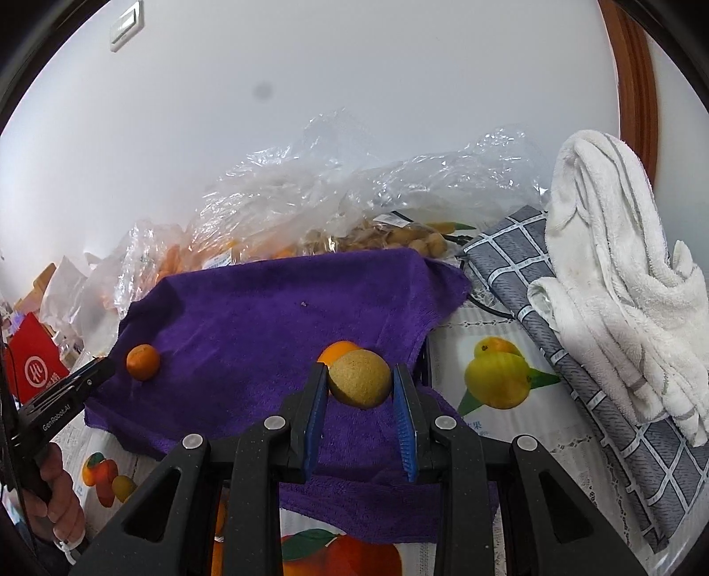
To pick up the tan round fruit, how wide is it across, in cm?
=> Approx. 2.5 centimeters
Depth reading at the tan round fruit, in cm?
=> Approx. 10.2 centimeters
